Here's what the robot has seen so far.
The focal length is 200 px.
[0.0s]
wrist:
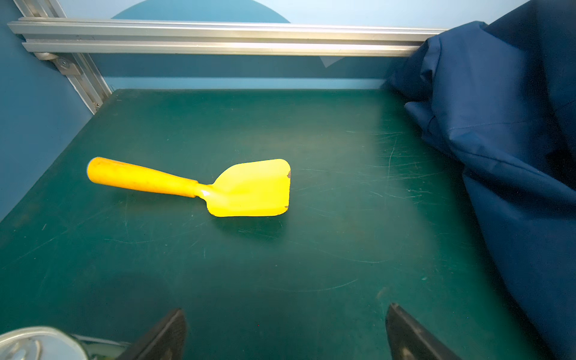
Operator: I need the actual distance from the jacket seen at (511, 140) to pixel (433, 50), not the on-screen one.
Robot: 5.5 in
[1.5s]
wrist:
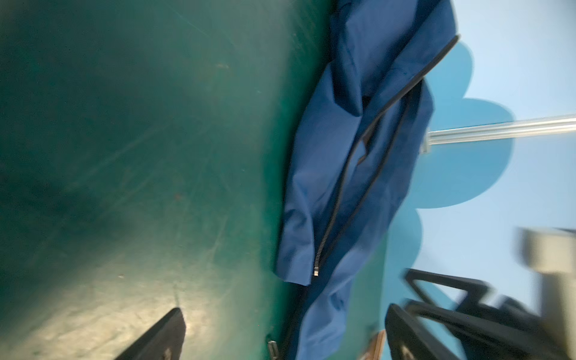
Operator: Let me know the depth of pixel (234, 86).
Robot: 7.0 in
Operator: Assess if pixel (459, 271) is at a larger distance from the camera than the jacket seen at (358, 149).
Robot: yes
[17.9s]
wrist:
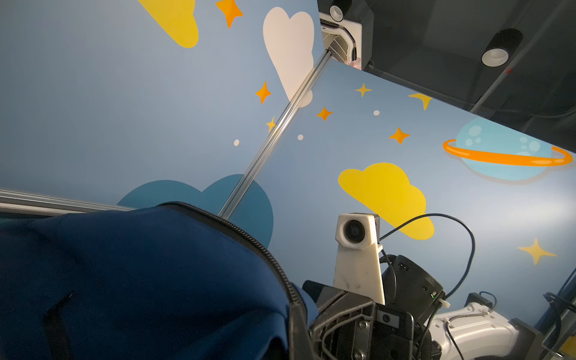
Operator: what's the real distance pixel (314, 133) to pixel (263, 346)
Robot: 30.1 in
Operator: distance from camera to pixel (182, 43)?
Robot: 17.3 in
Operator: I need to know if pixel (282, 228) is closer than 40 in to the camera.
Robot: yes
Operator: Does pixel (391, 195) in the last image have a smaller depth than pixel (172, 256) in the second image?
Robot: no
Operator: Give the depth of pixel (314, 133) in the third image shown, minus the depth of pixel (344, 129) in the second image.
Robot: 21.6 in
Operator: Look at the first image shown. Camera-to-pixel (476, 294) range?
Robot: 6.7 in
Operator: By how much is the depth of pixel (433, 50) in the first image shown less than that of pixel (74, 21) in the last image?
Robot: 2.3 in
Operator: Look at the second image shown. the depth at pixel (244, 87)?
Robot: 7.3 in
